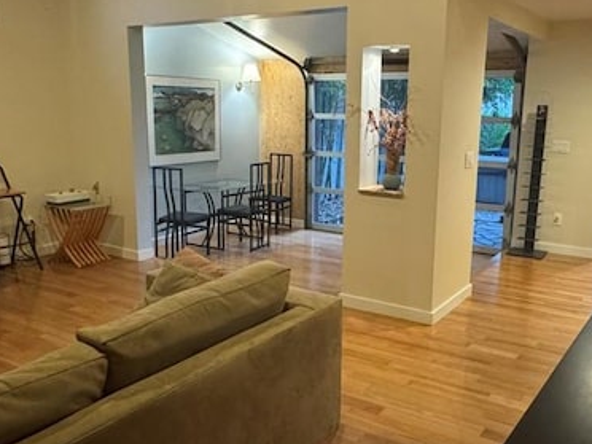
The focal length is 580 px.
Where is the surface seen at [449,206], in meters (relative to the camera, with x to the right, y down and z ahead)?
(1.10, -0.11, 4.08)

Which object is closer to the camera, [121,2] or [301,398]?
[301,398]

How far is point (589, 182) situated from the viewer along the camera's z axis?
5.71m

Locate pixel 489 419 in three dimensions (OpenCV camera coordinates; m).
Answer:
(0.94, 0.96, 2.77)

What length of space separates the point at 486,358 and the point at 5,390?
9.09 ft

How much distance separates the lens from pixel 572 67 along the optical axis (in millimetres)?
5620

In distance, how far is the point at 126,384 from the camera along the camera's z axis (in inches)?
66.1

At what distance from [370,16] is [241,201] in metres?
3.42

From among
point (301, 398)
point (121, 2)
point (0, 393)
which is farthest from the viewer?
point (121, 2)

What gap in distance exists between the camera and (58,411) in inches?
58.3

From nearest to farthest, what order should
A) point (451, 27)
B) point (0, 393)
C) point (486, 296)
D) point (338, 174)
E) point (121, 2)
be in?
point (0, 393), point (451, 27), point (486, 296), point (121, 2), point (338, 174)

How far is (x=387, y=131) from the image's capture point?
4.11 meters

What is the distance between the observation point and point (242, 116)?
24.2 feet

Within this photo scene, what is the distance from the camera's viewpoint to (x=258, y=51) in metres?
7.19

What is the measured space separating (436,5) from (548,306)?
239cm

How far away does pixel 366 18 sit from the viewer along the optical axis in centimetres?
394

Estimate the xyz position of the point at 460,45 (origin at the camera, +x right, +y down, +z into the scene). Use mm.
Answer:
(1106, -1183, 3835)

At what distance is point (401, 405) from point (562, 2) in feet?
11.8

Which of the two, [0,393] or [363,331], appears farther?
[363,331]

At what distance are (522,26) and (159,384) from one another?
180 inches

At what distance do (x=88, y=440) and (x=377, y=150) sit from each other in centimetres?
327

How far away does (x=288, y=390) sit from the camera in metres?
2.15
